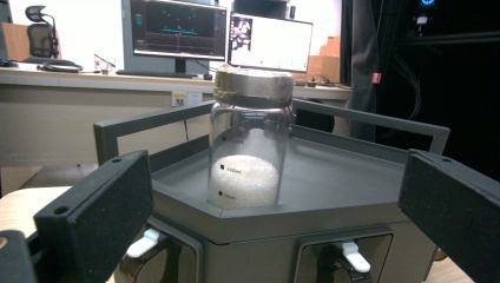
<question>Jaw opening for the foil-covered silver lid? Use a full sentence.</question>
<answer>Measured across, the foil-covered silver lid comes to 25 mm.</answer>
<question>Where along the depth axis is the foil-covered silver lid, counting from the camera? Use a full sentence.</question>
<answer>The depth of the foil-covered silver lid is 171 mm.</answer>
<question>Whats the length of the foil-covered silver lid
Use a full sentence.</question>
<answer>Measured along its longest side, the foil-covered silver lid is about 55 mm.</answer>
